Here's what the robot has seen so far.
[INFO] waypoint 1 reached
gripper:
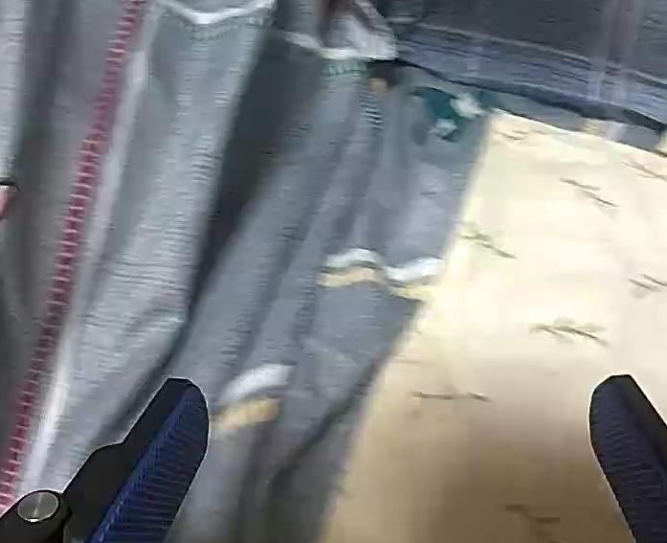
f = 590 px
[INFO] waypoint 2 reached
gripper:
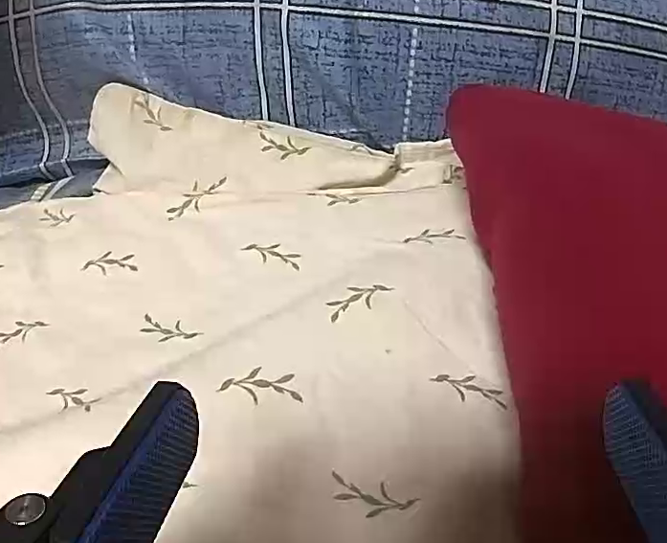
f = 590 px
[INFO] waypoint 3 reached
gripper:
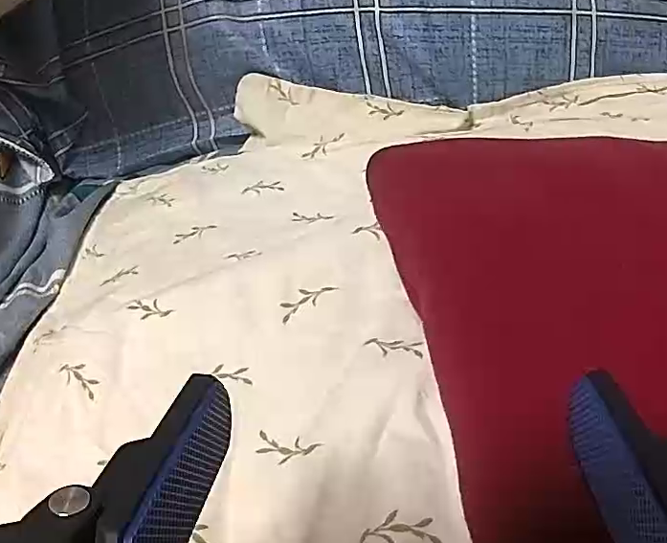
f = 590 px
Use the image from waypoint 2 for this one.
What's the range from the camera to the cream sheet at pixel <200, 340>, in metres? 0.213 metres
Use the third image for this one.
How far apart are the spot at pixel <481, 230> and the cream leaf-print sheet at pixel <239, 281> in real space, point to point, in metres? 0.128 metres
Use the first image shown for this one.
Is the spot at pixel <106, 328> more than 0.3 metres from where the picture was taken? no
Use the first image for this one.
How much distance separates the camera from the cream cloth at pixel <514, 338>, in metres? 0.195 metres
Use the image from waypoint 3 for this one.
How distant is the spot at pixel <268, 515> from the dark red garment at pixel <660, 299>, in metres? 0.137 metres
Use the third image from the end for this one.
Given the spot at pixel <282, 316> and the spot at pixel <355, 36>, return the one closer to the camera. the spot at pixel <282, 316>
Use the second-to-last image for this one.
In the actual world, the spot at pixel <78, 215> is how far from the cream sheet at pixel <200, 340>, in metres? 0.110 metres
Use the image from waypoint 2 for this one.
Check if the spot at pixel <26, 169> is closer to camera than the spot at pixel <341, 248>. no
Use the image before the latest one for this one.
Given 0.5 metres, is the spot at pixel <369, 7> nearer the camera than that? yes
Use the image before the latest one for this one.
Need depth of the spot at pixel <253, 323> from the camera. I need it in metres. 0.217 metres
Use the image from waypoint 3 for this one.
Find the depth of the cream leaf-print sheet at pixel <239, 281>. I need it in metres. 0.272 metres
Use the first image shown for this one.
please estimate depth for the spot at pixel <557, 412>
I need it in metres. 0.172 metres
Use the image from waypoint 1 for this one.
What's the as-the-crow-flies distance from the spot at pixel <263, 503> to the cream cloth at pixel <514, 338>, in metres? 0.100 metres
